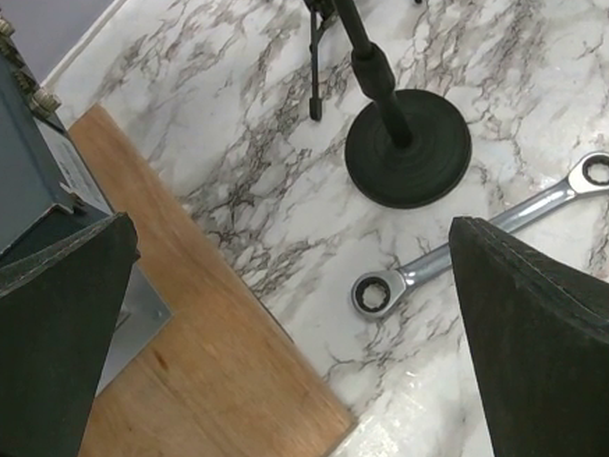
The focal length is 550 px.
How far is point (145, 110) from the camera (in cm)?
60.5
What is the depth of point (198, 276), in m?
0.49
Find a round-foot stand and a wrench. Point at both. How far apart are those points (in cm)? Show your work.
Round-foot stand: at (409, 177), depth: about 45.8 cm
Wrench: at (598, 174), depth: about 42.0 cm
Offset in the image plane: about 14.1 cm
Depth offset = 45.8 - 42.0 = 3.8 cm
Total distance = sqrt(offset in the image plane^2 + depth offset^2) = sqrt(14.1^2 + 3.8^2) = 14.6 cm
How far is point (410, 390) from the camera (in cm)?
40.6
